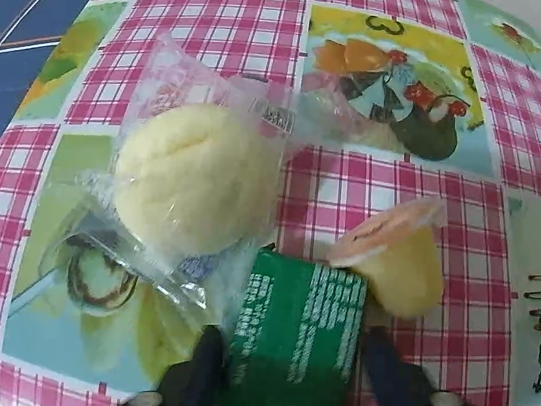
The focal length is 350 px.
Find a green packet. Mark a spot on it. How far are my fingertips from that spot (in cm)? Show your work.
Where the fingertips would meet: pixel (290, 336), depth ≈ 13.1 cm
Green packet: pixel (294, 340), depth ≈ 11.0 cm
Ahead = object depth - fingertip depth = 11.0 - 13.1 = -2.1 cm
Right of the fingertips ≈ 0.1 cm
Down from the fingertips ≈ -0.4 cm
Distance = sqrt(ahead^2 + right^2 + down^2) = sqrt((-2.1)^2 + 0.1^2 + (-0.4)^2) = 2.1 cm
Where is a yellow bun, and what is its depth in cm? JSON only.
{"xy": [196, 173], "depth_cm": 10.3}
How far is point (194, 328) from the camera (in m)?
0.13
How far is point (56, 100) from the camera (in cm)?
15.9
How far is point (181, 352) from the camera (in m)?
0.13
